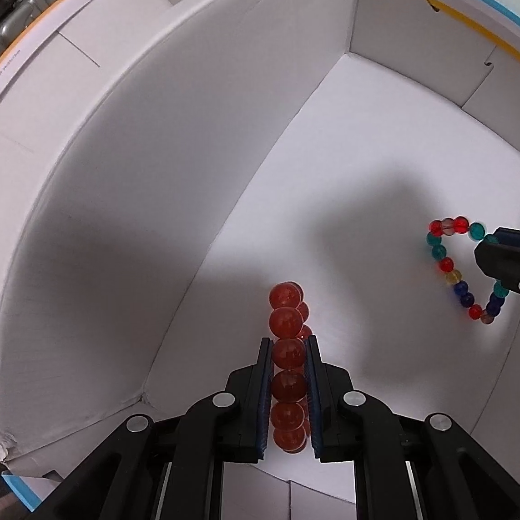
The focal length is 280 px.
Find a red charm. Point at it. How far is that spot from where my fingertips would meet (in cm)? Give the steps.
Where the fingertips would meet: pixel (287, 354), depth ≈ 13.1 cm
Red charm: pixel (285, 320), depth ≈ 11.5 cm
Forward = object depth - fingertip depth = 11.5 - 13.1 = -1.6 cm
Right of the fingertips ≈ 0.0 cm
Down from the fingertips ≈ -1.9 cm
Distance = √(forward² + right² + down²) = √((-1.6)² + 0.0² + (-1.9)²) = 2.5 cm
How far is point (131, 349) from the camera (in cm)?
12.8
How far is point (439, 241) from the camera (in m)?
0.160
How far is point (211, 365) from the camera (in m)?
0.160
